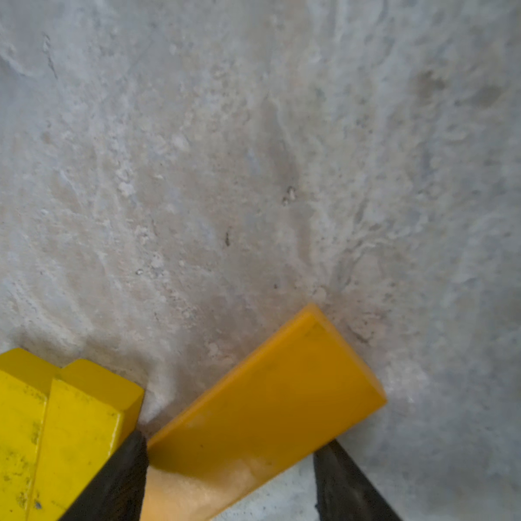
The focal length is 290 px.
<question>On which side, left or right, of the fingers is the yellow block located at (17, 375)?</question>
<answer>left</answer>
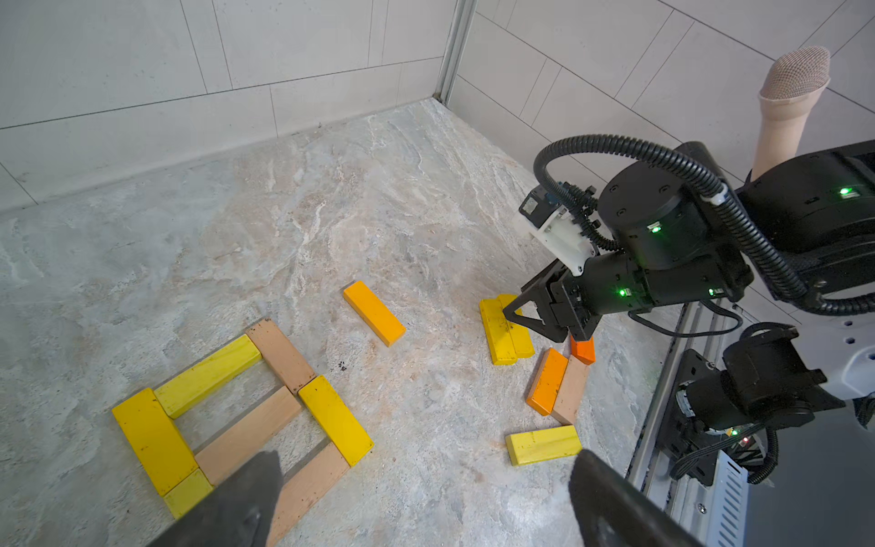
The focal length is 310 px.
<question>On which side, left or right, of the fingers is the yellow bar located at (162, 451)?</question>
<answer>left</answer>
